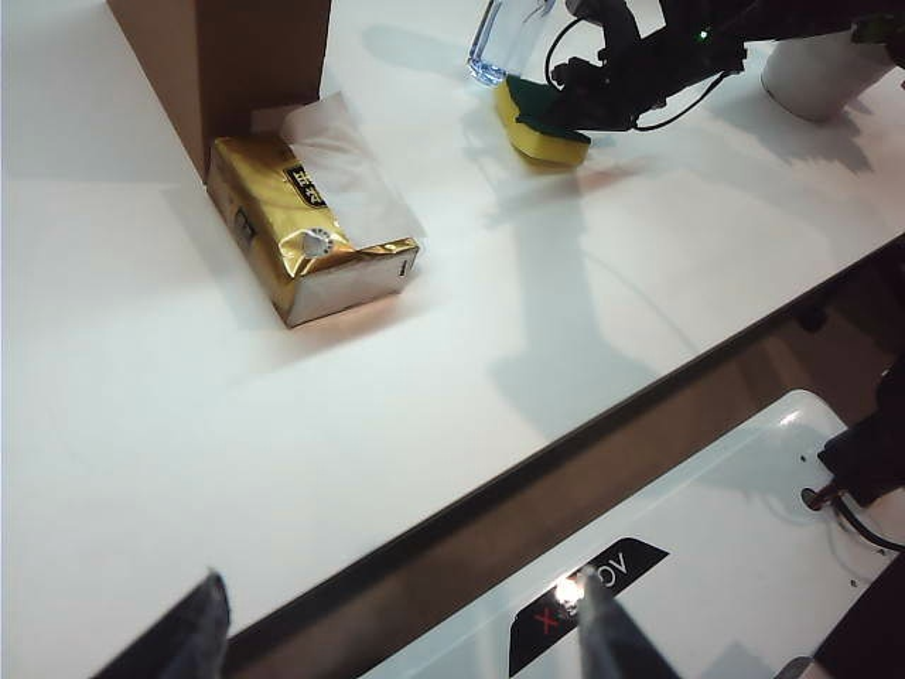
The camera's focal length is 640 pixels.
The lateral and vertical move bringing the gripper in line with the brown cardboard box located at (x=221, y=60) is 15.4 centimetres to the left and 3.6 centimetres up.
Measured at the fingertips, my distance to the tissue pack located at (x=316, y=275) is 35.5 centimetres.
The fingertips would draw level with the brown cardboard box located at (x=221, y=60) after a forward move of 39.3 centimetres.
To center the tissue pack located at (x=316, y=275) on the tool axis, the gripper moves 9.3 centimetres to the left and 9.0 centimetres down.
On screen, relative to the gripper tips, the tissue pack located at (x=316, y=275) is higher.
